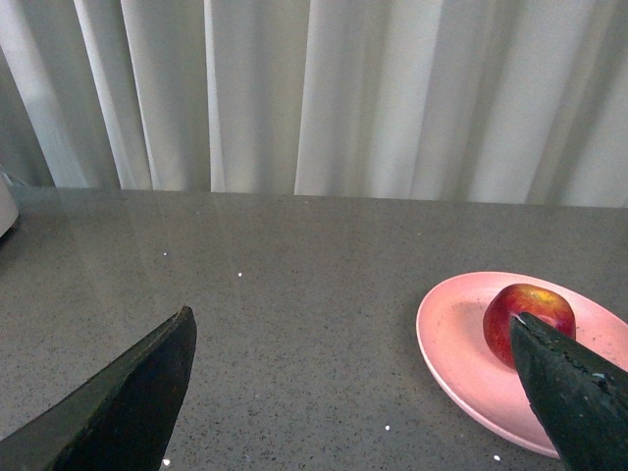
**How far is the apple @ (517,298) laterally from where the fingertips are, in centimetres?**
18.0 centimetres right.

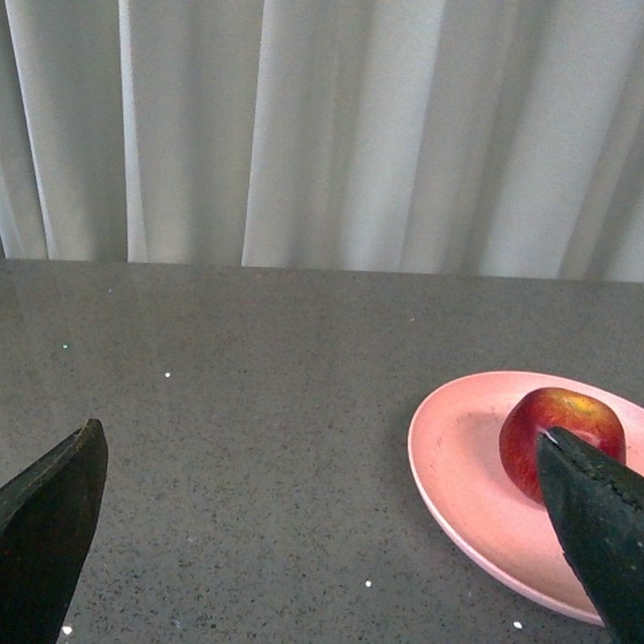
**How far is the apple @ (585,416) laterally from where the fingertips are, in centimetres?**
20.1 centimetres right.

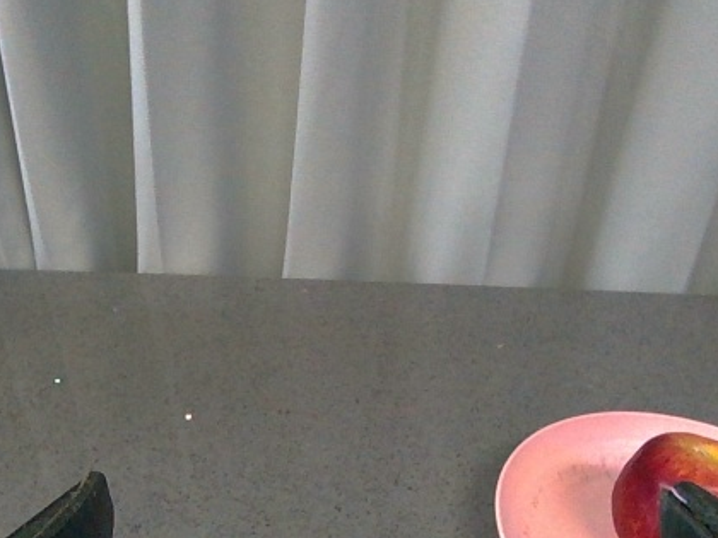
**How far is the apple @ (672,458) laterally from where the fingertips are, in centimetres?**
18.0 centimetres right.

